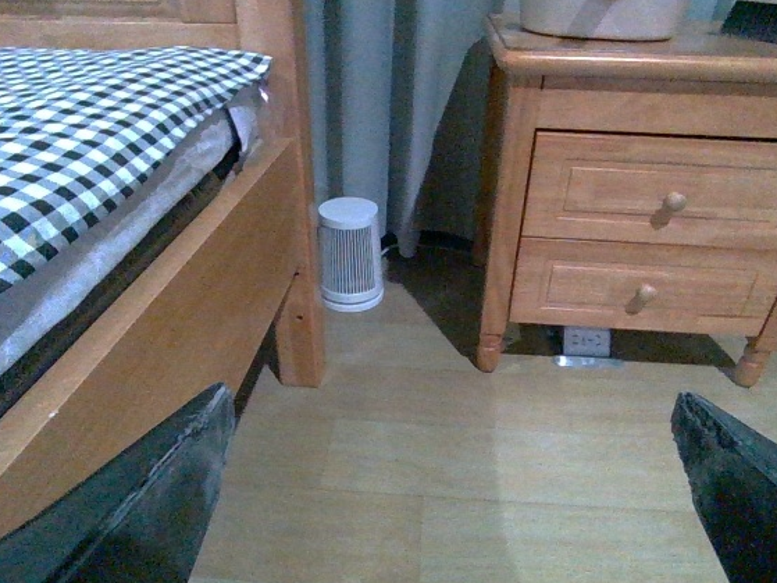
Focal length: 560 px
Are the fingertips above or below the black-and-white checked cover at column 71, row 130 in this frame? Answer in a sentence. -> In the frame, the fingertips are below the black-and-white checked cover at column 71, row 130.
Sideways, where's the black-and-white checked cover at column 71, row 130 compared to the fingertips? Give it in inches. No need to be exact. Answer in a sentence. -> For the fingers to line up with the black-and-white checked cover at column 71, row 130, the hand should shift 8 inches left.
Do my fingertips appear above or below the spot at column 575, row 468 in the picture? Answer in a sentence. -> The fingertips appear above the spot at column 575, row 468 in the picture.
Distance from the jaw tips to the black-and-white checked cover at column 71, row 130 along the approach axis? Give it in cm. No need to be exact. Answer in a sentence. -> Along where the gripper points, the separation between its tips and the black-and-white checked cover at column 71, row 130 is 25 centimetres.
